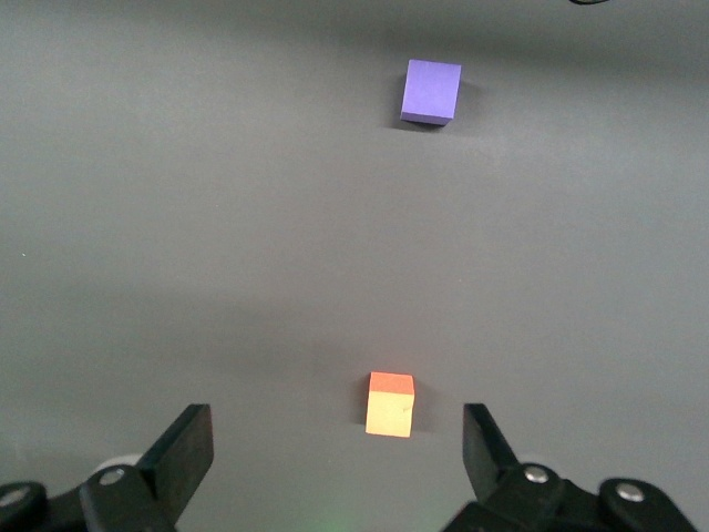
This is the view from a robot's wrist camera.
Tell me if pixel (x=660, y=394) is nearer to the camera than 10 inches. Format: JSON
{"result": false}

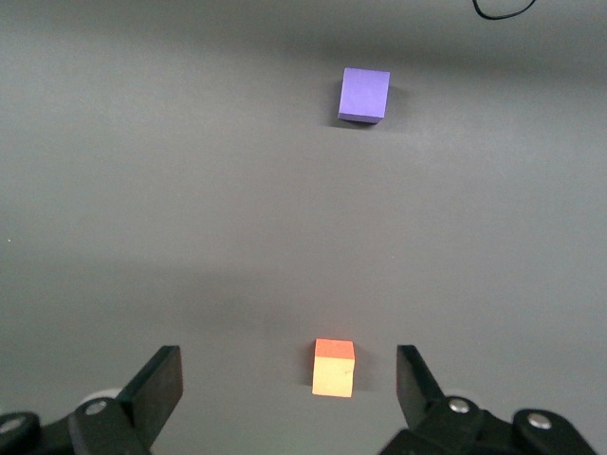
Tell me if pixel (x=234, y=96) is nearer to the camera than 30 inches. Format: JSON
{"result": true}

